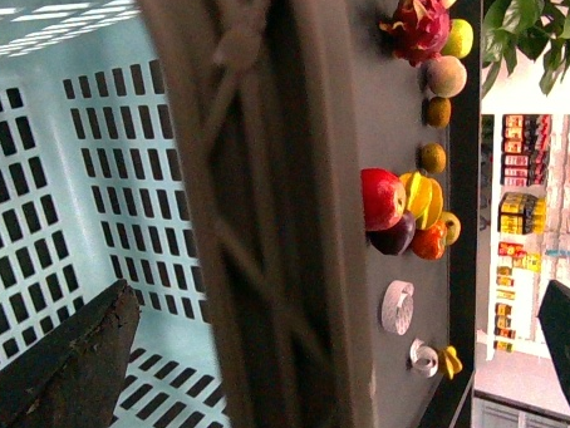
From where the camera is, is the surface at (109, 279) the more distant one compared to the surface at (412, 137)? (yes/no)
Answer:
No
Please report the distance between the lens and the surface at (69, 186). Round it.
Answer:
36cm
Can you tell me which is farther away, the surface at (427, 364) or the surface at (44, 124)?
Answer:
The surface at (427, 364)
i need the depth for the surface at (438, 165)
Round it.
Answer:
106cm
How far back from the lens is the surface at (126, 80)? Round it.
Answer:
31cm
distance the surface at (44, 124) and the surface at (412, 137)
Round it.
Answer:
81cm
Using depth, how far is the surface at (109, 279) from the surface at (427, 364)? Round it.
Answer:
94cm
